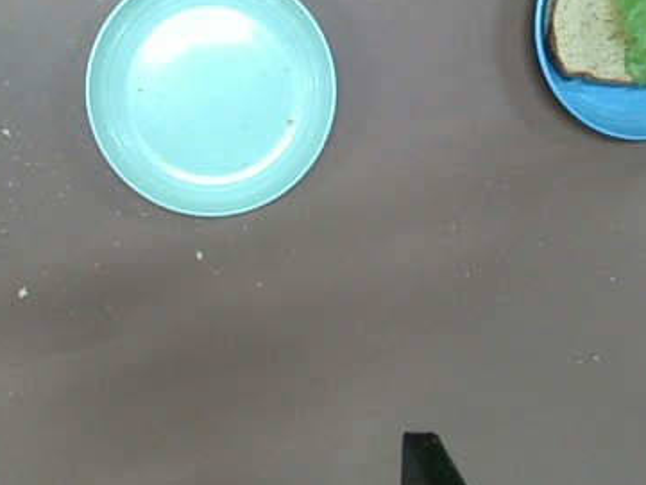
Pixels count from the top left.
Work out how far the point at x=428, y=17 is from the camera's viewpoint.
58.2 centimeters
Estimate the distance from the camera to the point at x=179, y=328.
59.7 centimeters
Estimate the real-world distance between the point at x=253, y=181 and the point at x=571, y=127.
28.6 centimeters
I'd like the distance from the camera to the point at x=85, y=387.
59.2 centimeters
